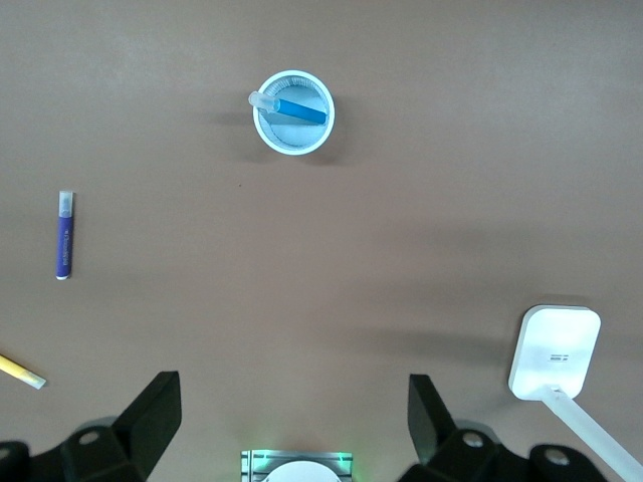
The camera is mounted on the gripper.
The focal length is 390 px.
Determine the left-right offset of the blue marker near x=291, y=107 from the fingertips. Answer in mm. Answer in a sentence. In the left-right direction, the blue marker near x=291, y=107 is displaced from the claw by 23 millimeters to the left.
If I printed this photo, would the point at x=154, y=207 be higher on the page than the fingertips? Yes.
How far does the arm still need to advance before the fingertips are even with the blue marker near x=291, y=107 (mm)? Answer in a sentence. Depth-wise, along the approach, the blue marker near x=291, y=107 lies in front of the fingers by 308 millimeters.
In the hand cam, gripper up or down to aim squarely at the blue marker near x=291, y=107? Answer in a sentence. From the wrist cam's viewpoint, getting the tool on the blue marker near x=291, y=107 means going up.
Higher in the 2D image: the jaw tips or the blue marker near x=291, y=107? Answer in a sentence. In the 2D image, the blue marker near x=291, y=107 appears higher than the jaw tips.
